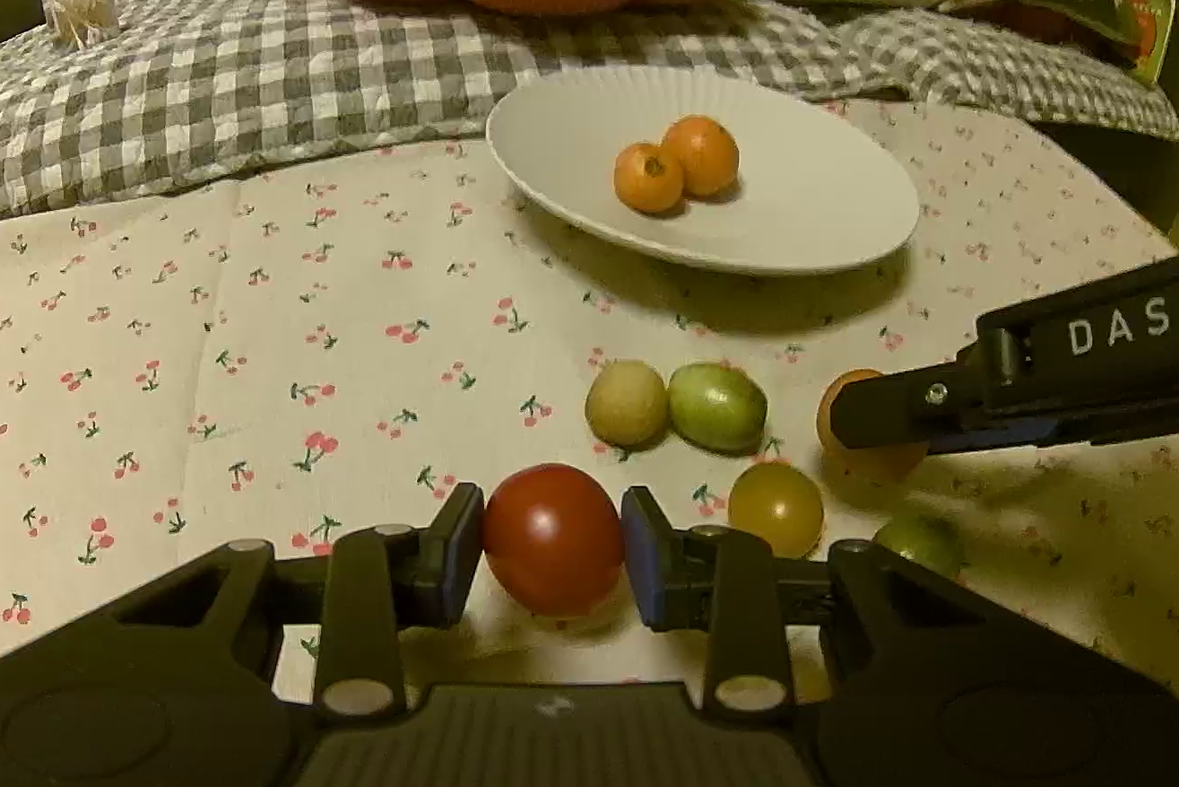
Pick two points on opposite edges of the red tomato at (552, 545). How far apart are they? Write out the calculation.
Actual size: about 3.4 cm
Edges: (552, 464), (552, 617)
Size in pixels = 617 - 464 = 153 px
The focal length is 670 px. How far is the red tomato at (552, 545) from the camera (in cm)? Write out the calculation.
Distance = focal length * actual size / size in pixels = 670 * 3.4 / 153 = 14.9 cm
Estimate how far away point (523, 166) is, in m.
0.29
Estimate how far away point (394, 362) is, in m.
0.25
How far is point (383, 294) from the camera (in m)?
0.28
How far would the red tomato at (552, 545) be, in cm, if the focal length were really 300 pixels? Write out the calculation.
Distance = focal length * actual size / size in pixels = 300 * 3.4 / 153 = 6.7 cm
